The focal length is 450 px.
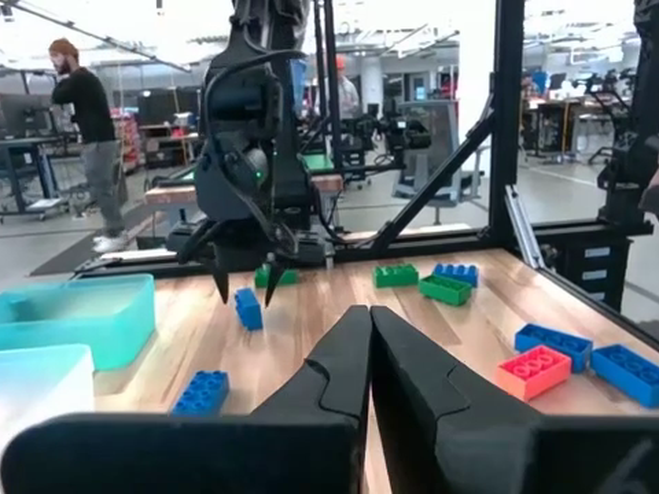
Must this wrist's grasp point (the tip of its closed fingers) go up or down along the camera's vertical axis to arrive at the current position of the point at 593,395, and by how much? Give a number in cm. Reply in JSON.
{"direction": "down", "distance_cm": 10.9}

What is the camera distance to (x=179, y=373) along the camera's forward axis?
1.509 feet

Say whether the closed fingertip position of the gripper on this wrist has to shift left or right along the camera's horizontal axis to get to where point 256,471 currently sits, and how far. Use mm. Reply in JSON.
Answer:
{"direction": "left", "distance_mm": 18}

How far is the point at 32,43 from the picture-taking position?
4.544m

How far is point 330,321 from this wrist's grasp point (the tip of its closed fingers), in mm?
447

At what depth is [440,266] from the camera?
64.9 cm

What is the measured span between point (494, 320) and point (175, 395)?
36.0 centimetres

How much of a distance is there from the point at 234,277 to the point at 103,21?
4667 millimetres

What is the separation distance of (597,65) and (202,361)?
527.4cm

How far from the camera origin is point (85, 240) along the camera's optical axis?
13.662ft

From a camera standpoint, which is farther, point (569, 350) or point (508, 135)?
point (508, 135)

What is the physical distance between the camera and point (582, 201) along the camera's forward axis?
336.6 centimetres

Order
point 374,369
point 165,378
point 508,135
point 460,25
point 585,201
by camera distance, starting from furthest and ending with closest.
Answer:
point 460,25 > point 585,201 > point 508,135 > point 165,378 > point 374,369

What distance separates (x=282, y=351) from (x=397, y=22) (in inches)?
172.98

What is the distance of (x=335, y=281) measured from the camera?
26.58 inches

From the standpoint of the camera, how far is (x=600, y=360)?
15.47 inches

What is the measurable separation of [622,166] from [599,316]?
36.2 centimetres

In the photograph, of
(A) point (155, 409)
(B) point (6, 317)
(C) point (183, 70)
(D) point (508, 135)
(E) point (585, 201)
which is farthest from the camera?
(C) point (183, 70)

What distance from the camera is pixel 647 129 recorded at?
68.2 cm

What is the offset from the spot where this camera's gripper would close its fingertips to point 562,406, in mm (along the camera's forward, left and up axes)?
(257, -183, -114)

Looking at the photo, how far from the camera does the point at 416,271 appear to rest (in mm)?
648

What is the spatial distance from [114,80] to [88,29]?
49.4 centimetres

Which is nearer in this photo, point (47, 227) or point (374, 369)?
point (374, 369)

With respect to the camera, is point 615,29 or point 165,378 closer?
point 165,378

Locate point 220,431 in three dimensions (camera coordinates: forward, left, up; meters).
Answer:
(0.035, 0.009, -0.015)

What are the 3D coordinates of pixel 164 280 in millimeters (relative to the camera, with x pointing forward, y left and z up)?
(733, 272, -56)

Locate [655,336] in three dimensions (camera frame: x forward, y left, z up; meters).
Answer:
(0.447, -0.335, -0.092)
